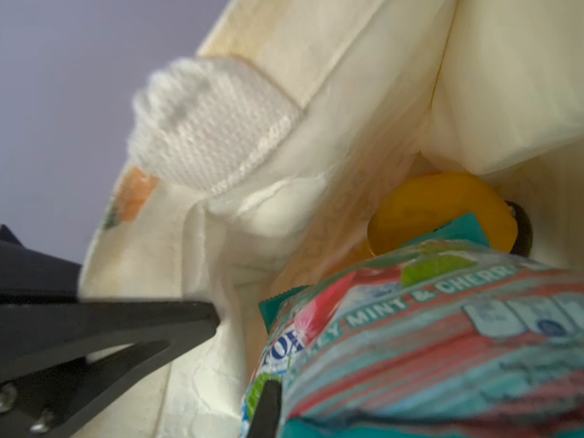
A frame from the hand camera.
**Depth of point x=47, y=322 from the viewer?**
89 mm

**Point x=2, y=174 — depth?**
415 mm

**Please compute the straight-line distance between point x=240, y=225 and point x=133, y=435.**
87 mm

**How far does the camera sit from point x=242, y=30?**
65 mm

